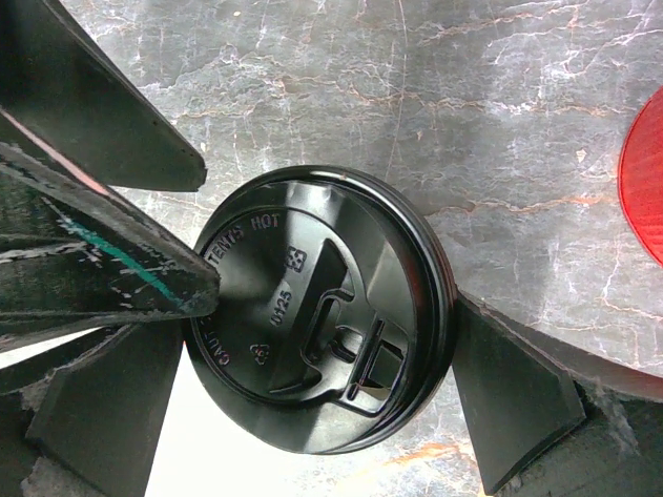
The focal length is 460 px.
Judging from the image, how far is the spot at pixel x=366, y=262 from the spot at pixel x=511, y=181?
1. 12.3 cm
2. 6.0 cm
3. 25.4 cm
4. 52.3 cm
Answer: 1
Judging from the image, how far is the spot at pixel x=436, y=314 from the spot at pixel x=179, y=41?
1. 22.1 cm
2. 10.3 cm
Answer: 1
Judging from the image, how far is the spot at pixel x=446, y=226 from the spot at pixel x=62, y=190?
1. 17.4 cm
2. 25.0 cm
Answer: 1
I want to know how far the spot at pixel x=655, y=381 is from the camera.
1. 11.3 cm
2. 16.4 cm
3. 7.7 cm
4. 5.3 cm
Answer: 3
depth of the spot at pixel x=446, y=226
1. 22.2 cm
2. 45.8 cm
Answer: 1
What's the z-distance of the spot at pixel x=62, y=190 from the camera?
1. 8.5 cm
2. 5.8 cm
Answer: 1
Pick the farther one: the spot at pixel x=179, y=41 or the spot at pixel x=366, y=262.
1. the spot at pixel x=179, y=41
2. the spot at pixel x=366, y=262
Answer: 1
